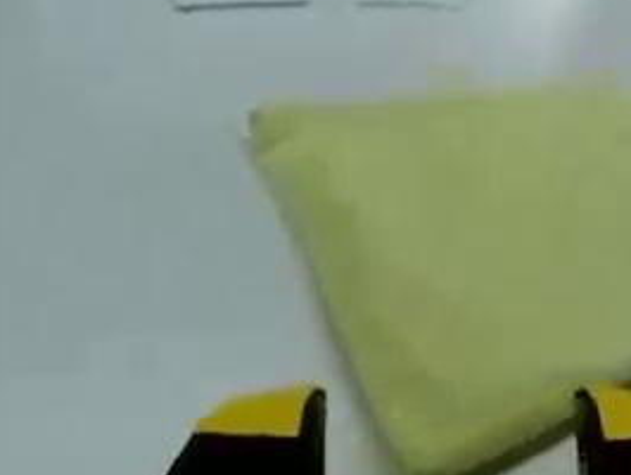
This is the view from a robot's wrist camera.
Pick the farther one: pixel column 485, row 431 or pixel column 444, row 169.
Pixel column 444, row 169.
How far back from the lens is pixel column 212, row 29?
~38.9 centimeters.
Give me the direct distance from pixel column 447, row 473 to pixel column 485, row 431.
~2.2 centimeters.
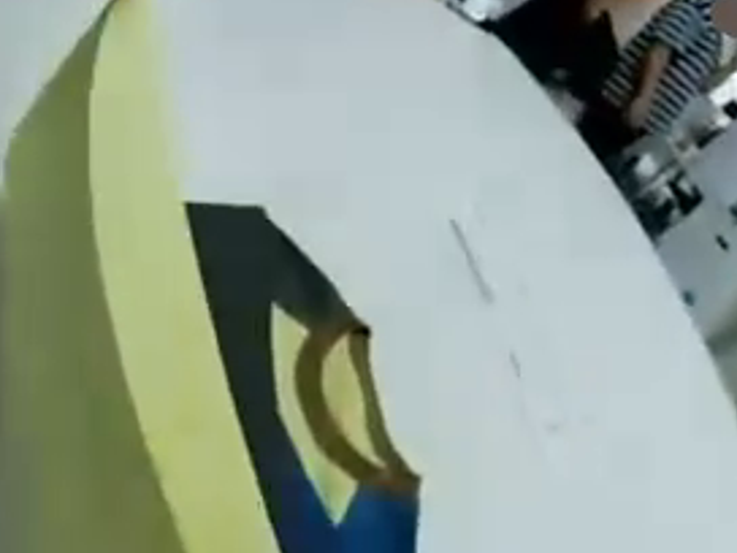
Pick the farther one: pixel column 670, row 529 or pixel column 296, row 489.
Pixel column 670, row 529.
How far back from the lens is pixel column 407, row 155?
~65.6 centimeters.
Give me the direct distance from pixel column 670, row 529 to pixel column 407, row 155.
~50.3 centimeters.
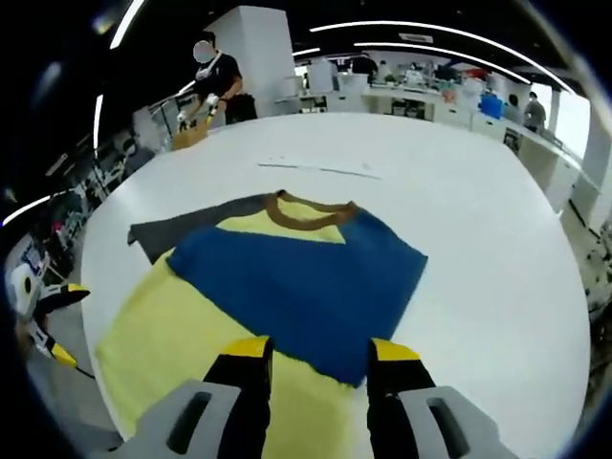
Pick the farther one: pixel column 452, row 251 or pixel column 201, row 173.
Pixel column 201, row 173.
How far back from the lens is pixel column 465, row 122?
~131.4 centimeters.
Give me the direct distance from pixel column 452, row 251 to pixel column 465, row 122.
~211.2 centimeters.
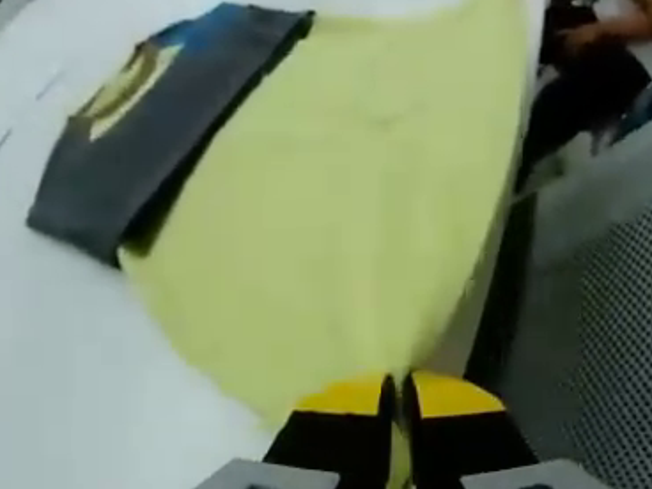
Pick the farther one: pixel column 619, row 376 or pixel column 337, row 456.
Pixel column 619, row 376.
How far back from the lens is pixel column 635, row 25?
~56.3 centimeters.
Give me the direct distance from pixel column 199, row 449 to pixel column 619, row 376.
~22.6 centimeters.
